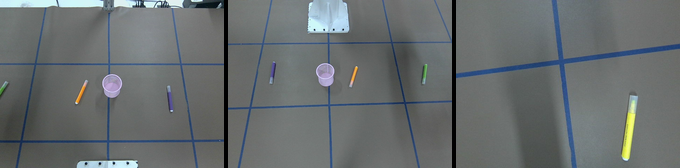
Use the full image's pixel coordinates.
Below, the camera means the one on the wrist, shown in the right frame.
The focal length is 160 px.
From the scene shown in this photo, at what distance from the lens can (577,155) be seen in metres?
0.343

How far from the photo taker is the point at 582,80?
332 millimetres

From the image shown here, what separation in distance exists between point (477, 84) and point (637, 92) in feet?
1.108

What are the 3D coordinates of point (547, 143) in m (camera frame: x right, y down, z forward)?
(-0.043, 0.129, 0.346)

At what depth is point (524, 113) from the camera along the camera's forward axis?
345 millimetres

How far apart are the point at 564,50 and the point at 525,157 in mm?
244

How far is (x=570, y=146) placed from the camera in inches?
13.49

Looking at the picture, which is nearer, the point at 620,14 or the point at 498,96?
the point at 620,14

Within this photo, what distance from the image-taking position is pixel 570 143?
0.342m

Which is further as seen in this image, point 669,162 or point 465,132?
point 465,132

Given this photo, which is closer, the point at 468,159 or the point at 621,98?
the point at 621,98

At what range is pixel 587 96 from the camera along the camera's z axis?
333 millimetres

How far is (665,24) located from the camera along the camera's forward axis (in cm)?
31.5

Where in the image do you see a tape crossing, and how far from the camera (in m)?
(561, 62), 0.332 m

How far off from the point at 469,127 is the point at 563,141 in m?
0.210

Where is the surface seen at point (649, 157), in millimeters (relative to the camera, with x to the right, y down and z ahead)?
(169, 152, 333)

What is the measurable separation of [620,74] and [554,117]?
0.162 metres

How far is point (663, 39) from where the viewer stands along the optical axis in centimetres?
31.7
